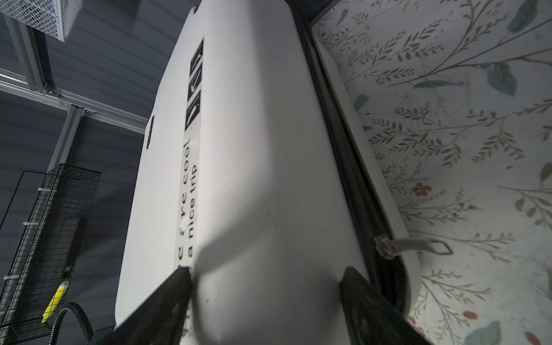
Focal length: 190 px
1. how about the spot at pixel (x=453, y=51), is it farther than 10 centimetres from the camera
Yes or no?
Yes
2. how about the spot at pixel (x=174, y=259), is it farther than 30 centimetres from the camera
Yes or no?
No
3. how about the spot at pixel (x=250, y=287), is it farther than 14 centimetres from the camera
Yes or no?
No
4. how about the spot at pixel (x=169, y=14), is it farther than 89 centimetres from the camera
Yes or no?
No
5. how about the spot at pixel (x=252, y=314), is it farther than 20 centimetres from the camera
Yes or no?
No
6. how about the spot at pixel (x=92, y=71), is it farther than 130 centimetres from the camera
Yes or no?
No
